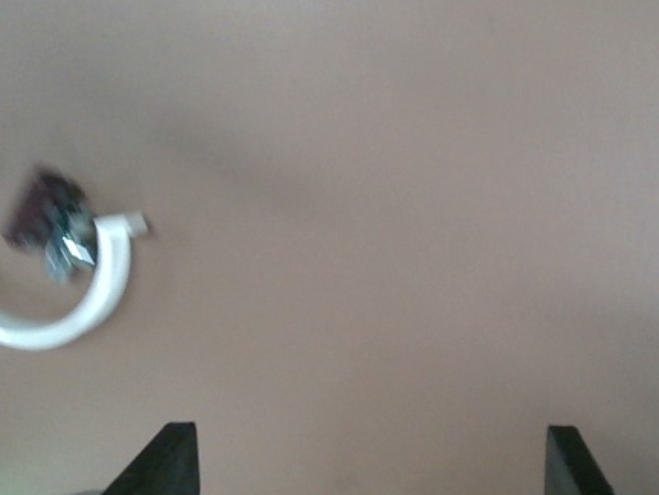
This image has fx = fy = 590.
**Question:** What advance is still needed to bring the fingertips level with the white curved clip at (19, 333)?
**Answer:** Still 12.1 in.

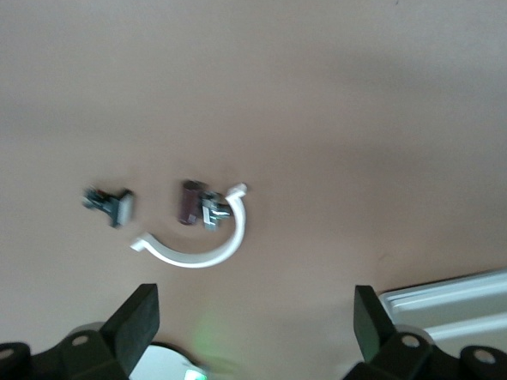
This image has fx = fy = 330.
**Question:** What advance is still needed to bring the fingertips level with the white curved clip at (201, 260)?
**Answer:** Still 14.1 in.

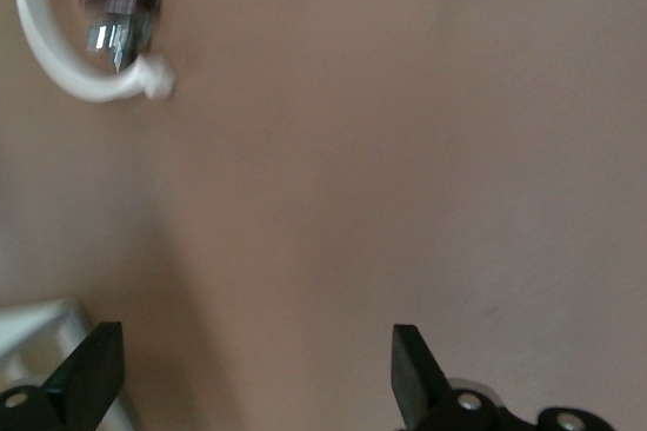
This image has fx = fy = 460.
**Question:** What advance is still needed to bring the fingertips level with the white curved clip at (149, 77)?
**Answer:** Still 8.6 in.

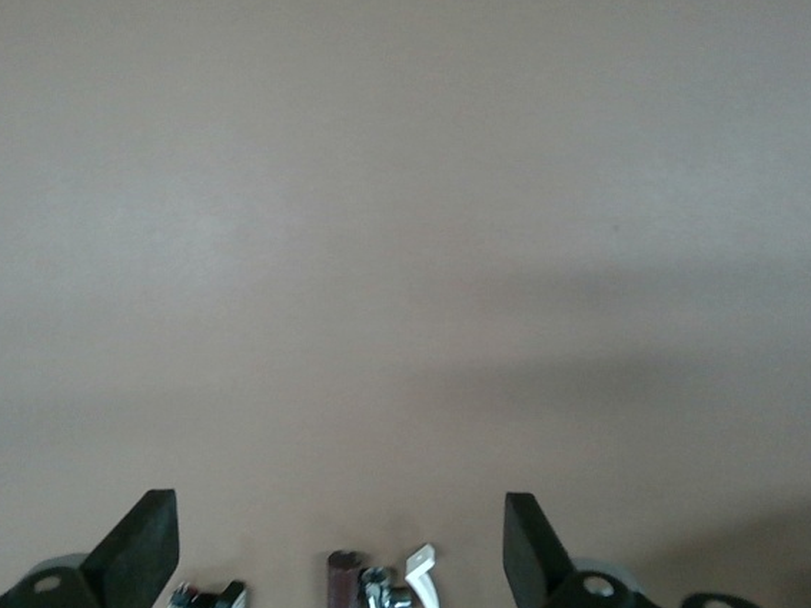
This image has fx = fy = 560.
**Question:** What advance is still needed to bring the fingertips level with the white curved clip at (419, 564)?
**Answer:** Still 10.9 in.

